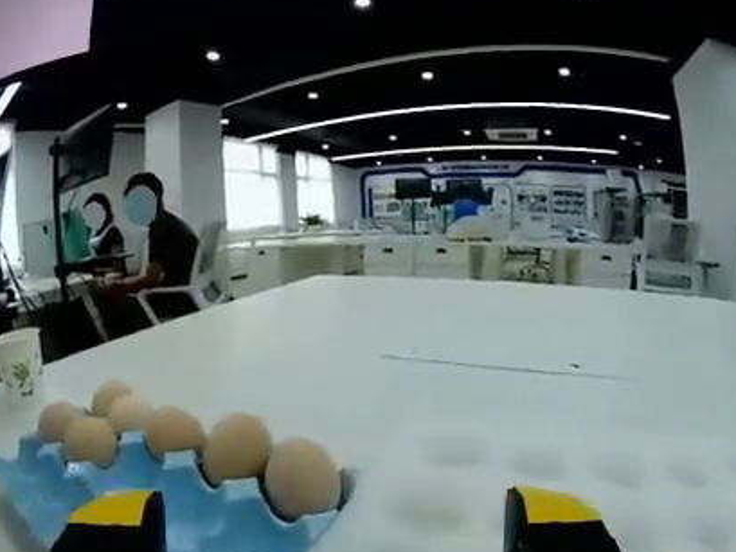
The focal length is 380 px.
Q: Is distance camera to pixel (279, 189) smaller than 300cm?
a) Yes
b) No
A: b
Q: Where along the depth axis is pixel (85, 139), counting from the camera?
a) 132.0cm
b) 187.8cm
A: a
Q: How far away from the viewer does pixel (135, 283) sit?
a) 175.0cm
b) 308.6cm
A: a
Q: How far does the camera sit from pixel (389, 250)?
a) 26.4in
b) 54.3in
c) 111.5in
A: c
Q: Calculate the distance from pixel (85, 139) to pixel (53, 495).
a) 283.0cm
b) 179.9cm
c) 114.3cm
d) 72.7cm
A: b
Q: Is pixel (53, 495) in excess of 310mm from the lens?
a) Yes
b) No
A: b
